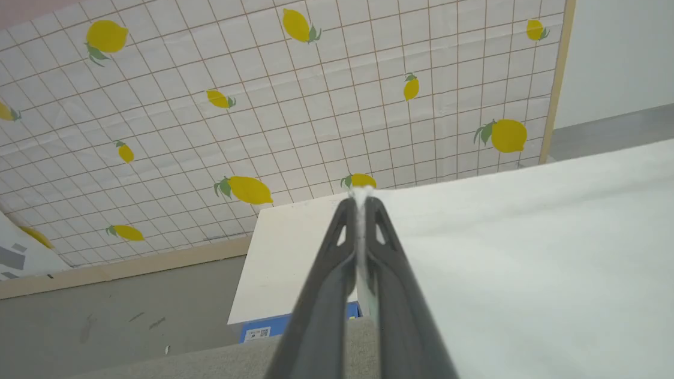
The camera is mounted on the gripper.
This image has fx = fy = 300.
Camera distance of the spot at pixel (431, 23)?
~47.8 cm

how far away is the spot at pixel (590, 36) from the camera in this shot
~64.5 cm

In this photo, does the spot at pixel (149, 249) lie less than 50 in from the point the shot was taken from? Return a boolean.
true

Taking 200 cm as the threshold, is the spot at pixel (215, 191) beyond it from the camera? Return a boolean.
false

